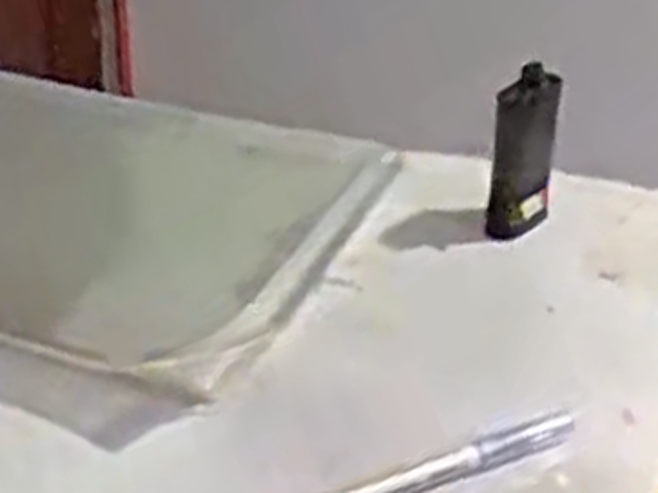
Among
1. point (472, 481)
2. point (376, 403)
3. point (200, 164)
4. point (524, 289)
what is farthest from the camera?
point (200, 164)

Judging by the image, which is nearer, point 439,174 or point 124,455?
point 124,455

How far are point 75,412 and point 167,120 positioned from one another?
312 mm

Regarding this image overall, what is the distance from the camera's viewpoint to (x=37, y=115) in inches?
34.43

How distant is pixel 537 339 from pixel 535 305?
1.04 inches

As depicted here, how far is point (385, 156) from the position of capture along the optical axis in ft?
2.661

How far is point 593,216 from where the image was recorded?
794 mm

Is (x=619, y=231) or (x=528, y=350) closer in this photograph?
(x=528, y=350)

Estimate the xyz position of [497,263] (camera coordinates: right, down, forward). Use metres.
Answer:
(0.087, 0.008, 0.750)

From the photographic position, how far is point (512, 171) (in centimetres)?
75.7

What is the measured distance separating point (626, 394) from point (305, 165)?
213mm

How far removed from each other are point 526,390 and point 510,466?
0.230 feet

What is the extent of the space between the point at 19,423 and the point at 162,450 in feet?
0.213

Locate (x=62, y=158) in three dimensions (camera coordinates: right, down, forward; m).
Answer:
(-0.170, -0.056, 0.878)

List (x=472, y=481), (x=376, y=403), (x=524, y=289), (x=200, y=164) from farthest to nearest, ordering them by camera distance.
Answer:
(x=200, y=164)
(x=524, y=289)
(x=376, y=403)
(x=472, y=481)

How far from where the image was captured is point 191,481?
23.54 inches

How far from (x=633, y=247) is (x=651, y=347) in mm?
88

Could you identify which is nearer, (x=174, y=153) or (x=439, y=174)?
(x=439, y=174)

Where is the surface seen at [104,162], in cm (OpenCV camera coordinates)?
(-14.3, -5.4, 88.0)

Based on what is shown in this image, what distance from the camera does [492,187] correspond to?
0.777 meters

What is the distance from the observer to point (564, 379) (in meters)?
0.677

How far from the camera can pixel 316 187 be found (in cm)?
76.4

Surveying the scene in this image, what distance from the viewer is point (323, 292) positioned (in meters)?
0.713
